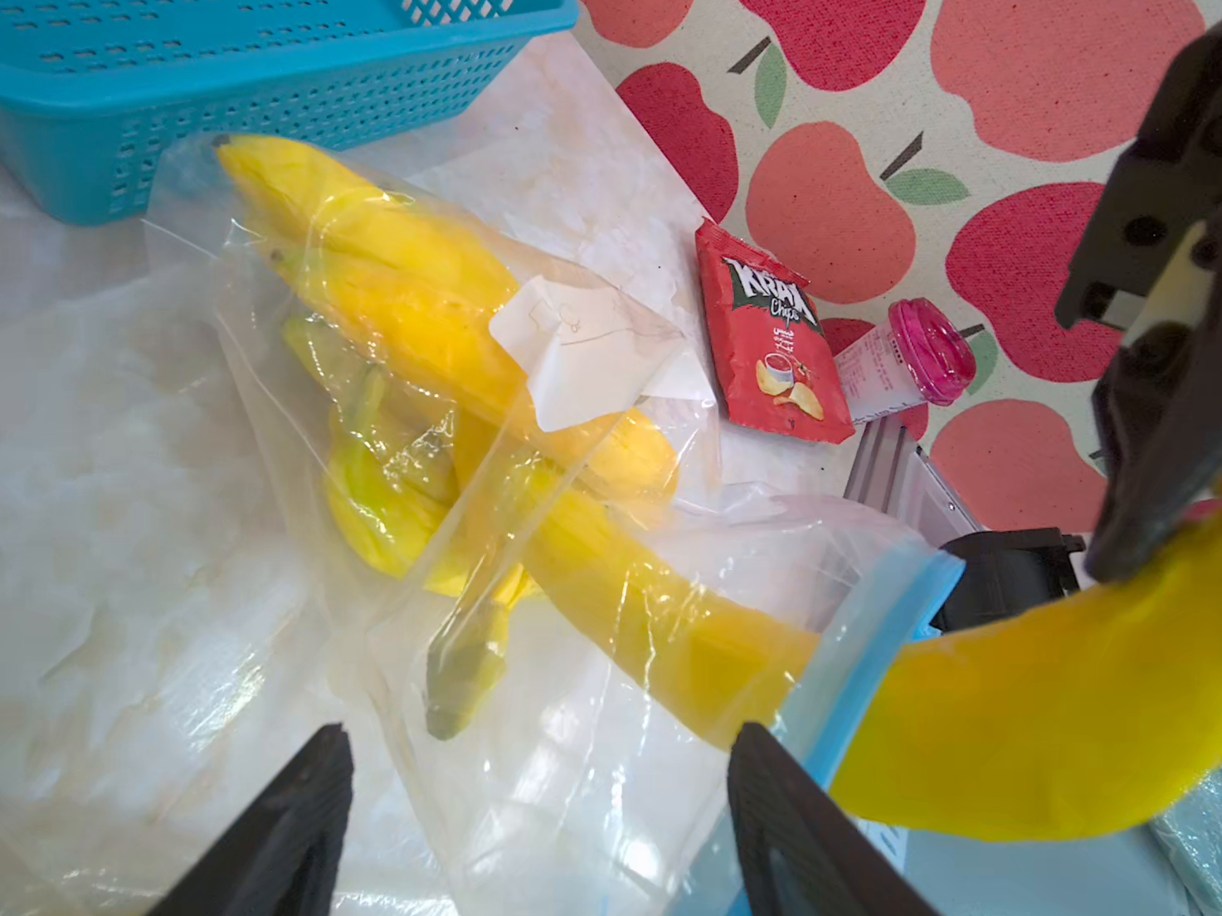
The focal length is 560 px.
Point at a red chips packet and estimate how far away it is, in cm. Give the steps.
Pixel: (768, 345)
Opposite edges: (741, 242), (795, 437)
Size in pixels = sqrt((795 - 741)**2 + (437 - 242)**2) = 202 px
Actual size ~ 19.4 cm
Depth = focal length * actual size / size in pixels = 560 * 19.4 / 202 = 53.8 cm
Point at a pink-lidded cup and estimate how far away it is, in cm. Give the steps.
Pixel: (907, 366)
Opposite edges: (891, 305), (916, 405)
Size in pixels = sqrt((916 - 891)**2 + (405 - 305)**2) = 103 px
Actual size ~ 8.6 cm
Depth = focal length * actual size / size in pixels = 560 * 8.6 / 103 = 46.8 cm
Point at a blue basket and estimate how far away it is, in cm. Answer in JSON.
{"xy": [94, 51], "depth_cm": 28.8}
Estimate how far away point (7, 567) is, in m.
0.199
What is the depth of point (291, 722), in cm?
22.6
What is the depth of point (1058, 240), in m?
0.499
